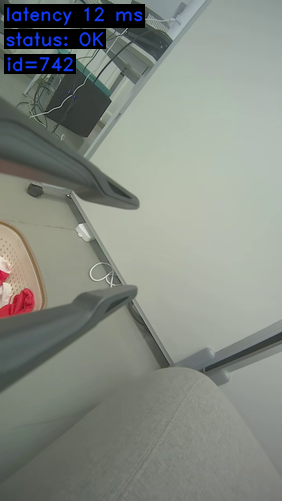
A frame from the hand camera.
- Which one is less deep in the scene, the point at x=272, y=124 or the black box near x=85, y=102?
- The point at x=272, y=124.
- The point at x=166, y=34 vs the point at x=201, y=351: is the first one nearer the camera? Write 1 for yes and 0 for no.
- 0
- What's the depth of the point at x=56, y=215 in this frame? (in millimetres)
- 919 mm.
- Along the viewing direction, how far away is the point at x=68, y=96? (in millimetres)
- 1486 mm.
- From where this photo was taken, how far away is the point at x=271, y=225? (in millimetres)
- 546 mm.
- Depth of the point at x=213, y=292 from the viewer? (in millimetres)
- 635 mm.
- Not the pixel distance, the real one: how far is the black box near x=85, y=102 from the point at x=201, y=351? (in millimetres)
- 2058 mm.
